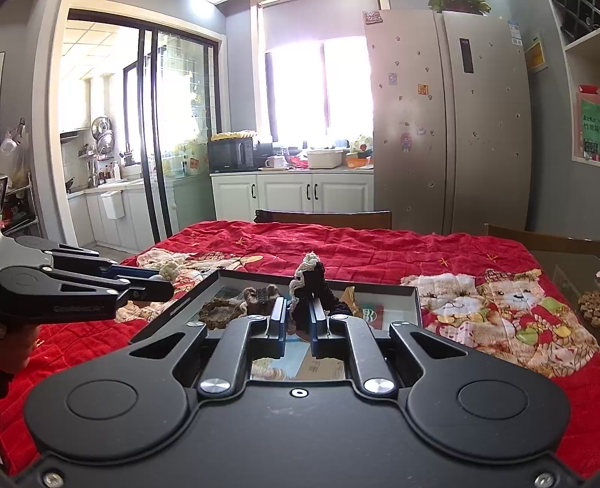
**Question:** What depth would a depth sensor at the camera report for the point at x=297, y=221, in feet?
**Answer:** 3.0

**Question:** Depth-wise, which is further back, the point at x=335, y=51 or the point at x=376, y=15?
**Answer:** point at x=335, y=51

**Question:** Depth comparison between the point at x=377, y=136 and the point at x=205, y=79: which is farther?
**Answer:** point at x=205, y=79

